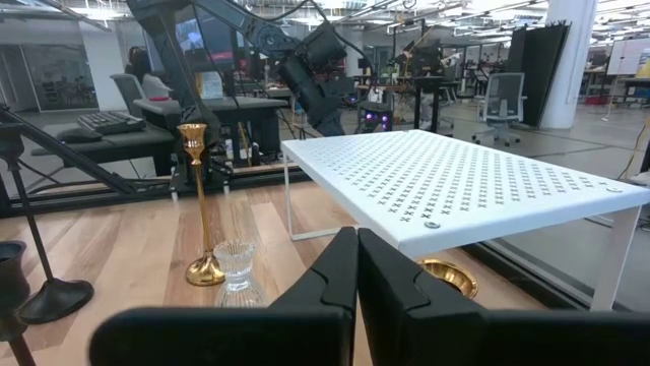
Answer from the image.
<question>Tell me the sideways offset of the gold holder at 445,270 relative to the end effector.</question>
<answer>right 13.8 cm</answer>
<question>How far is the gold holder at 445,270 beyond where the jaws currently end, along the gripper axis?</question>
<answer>25.1 cm</answer>
